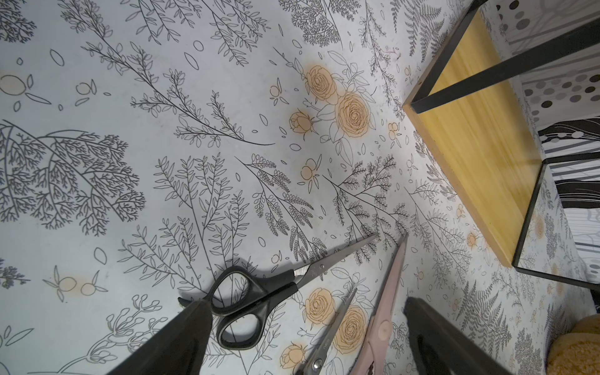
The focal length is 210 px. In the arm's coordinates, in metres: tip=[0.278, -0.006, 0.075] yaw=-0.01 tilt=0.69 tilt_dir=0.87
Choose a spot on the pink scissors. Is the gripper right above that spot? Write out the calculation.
Pink scissors: at (369, 363)
Spot straight below the gripper: (261, 266)
Error right in the picture ≈ 0.104 m
Error up in the picture ≈ -0.098 m
Picture right, in the arm's axes = (cos(yaw), sin(yaw)) = (cos(-0.01), sin(-0.01)) = (1.000, -0.010)
Picture up, in the arm's axes = (-sin(yaw), cos(yaw)) = (0.010, 1.000)
Move = error right · picture right + error up · picture up = 0.104 · (1.000, -0.010) + (-0.098) · (0.010, 1.000) = (0.103, -0.099) m
Target = tip + move = (0.278, -0.006) + (0.103, -0.099) = (0.381, -0.105) m
Distance to move = √(0.103² + (-0.099)²) = 0.143 m
Lined up (within 0.02 m)? 0.143 ≥ 0.02, so no
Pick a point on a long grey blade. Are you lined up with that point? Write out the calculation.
Long grey blade: at (315, 270)
Spot straight below the gripper: (261, 266)
Error right in the picture ≈ 0.043 m
Error up in the picture ≈ -0.008 m
Picture right, in the arm's axes = (cos(yaw), sin(yaw)) = (cos(-0.01), sin(-0.01)) = (1.000, -0.010)
Picture up, in the arm's axes = (-sin(yaw), cos(yaw)) = (0.010, 1.000)
Move = error right · picture right + error up · picture up = 0.043 · (1.000, -0.010) + (-0.008) · (0.010, 1.000) = (0.043, -0.008) m
Target = tip + move = (0.278, -0.006) + (0.043, -0.008) = (0.321, -0.014) m
Distance to move = √(0.043² + (-0.008)²) = 0.044 m
Lined up (within 0.02 m)? 0.044 ≥ 0.02, so no
